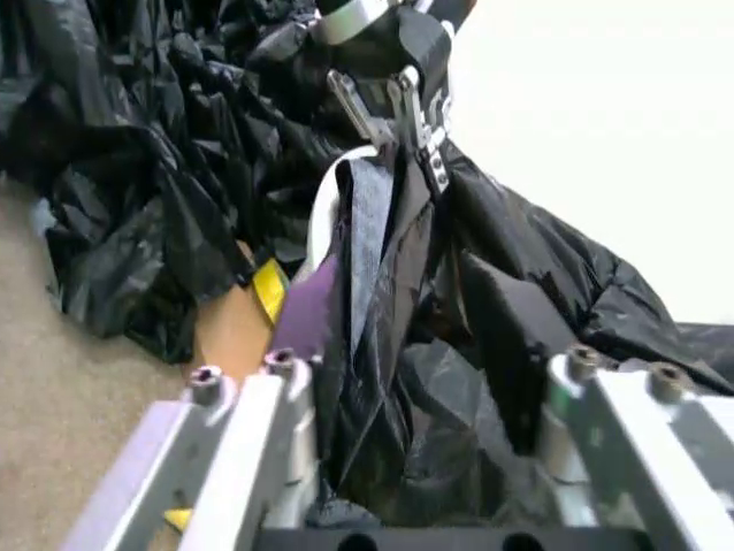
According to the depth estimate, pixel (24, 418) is 38.9 centimetres from the camera.
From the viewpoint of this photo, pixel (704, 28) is 41.7 centimetres away.
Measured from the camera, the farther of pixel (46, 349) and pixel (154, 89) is pixel (154, 89).
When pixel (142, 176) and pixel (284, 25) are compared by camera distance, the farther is pixel (284, 25).
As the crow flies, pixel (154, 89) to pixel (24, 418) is 49.5 centimetres.
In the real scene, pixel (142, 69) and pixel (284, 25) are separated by 27.7 centimetres, point to point.
